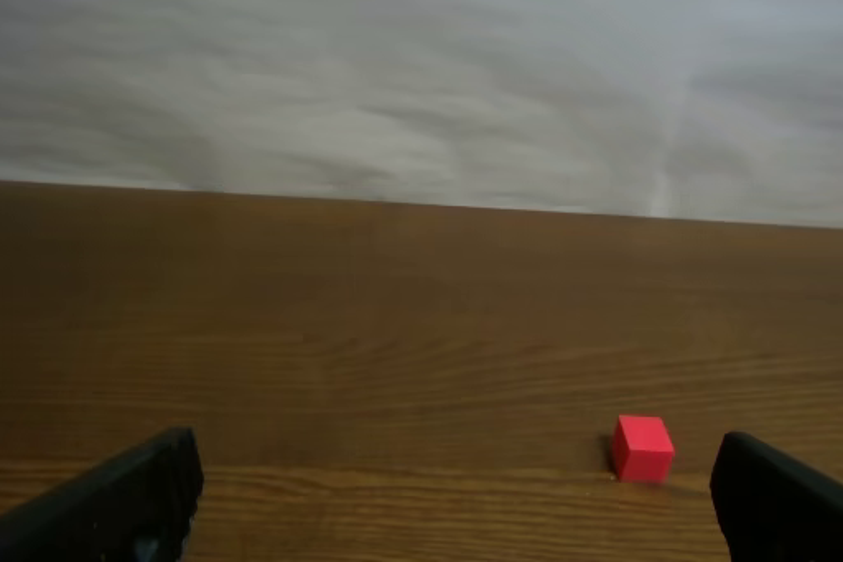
Q1. How much lateral travel brings the tool tip in line with the red cube? [cm] Leave out the unit. Positive means right.
A1. +10.0

Q2. What advance is still needed to bring the fingertips level with the red cube? [cm] Leave out the unit.
A2. 16.1

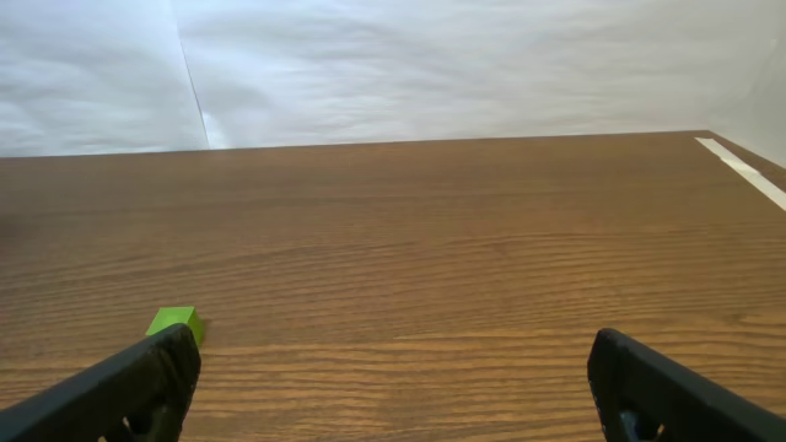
Q3. How much lateral travel brings the tool tip in line with the green cube? [cm] Leave out the unit. Use signs: + is right.
A3. -16.9

Q4. What advance is still needed to bring the fingertips level with the green cube? [cm] Leave out the unit.
A4. 16.0

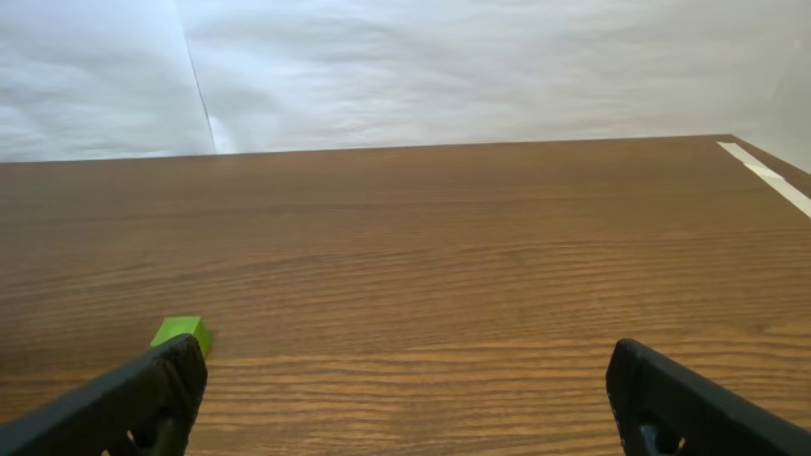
Q5. How much lateral travel brings the tool tip in line with the green cube? [cm] Leave out the unit. Use signs: + is right.
A5. -16.9

Q6. What advance is still needed to bring the fingertips level with the green cube? [cm] Leave out the unit.
A6. 16.0

